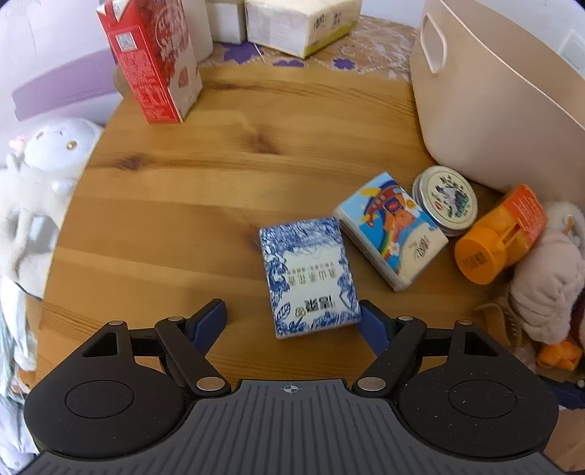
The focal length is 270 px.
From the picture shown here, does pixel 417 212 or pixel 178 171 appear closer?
pixel 417 212

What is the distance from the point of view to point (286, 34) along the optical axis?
22.7 centimetres

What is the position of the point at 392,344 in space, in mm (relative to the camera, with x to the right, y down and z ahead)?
(33, 33, 80)

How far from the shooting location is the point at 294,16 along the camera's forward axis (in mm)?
202

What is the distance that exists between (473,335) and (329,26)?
1.022 ft

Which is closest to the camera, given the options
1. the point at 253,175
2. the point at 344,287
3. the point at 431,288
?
the point at 344,287

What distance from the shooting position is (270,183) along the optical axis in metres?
0.196

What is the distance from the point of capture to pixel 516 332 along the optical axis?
0.143 metres

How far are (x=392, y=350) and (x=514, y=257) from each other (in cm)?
13.3

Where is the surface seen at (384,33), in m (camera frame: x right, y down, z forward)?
(0.132, -0.298, 0.291)

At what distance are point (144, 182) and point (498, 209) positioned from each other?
0.263m

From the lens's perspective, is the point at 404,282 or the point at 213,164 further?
the point at 213,164

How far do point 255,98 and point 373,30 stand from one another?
0.773 feet

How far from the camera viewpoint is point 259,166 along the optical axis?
7.92 inches

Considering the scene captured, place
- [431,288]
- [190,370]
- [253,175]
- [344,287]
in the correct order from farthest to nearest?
[253,175], [431,288], [344,287], [190,370]

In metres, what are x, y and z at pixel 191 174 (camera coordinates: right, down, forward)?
(-0.078, -0.052, 0.198)

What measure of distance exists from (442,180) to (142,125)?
26.8 cm

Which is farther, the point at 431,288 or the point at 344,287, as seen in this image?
the point at 431,288

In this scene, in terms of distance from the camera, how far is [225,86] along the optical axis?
235 millimetres

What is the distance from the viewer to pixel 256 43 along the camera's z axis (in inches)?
10.24

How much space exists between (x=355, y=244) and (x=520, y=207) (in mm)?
124

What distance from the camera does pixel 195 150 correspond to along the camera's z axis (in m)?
0.206

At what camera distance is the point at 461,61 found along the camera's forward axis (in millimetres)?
122
